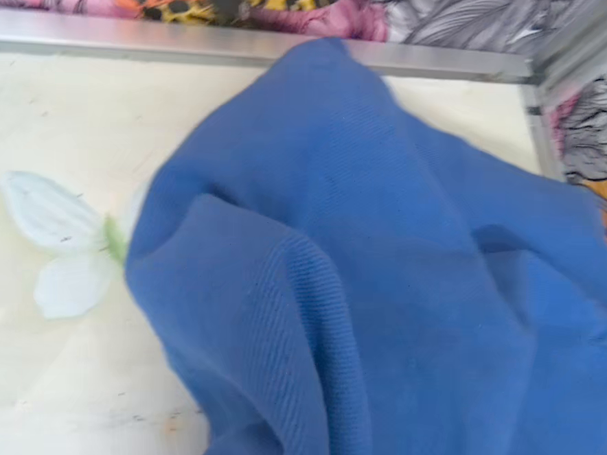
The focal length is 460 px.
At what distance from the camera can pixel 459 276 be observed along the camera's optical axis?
216mm

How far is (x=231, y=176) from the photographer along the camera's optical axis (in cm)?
20.2

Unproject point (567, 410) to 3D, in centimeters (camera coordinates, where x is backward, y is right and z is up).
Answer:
(-23.8, 14.2, -9.3)

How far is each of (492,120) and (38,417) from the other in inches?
14.79

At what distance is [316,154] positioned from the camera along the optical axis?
0.216 metres

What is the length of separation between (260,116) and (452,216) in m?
0.105

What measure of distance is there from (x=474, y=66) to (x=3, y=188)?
37.6 centimetres

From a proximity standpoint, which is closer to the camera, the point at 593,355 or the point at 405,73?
the point at 593,355

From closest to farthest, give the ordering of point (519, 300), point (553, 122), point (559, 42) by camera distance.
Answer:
point (519, 300) → point (559, 42) → point (553, 122)

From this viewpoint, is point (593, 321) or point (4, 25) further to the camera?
point (4, 25)

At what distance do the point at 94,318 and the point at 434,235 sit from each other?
190mm

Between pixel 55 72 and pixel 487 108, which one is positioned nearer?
pixel 55 72

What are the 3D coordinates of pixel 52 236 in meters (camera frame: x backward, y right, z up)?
(-0.266, -0.142, -0.006)

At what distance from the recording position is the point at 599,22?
39.2cm

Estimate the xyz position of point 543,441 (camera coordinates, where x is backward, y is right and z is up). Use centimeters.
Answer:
(-23.0, 12.5, -10.4)

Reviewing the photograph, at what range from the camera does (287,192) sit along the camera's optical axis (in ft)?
0.689

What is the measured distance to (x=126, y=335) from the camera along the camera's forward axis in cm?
26.1

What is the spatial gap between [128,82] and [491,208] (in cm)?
23.8

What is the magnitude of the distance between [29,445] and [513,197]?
11.61 inches

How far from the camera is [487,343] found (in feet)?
0.667

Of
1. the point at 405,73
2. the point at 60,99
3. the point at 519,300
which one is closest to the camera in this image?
the point at 519,300

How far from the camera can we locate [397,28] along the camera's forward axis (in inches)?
15.42

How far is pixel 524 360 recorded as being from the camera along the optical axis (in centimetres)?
20.5
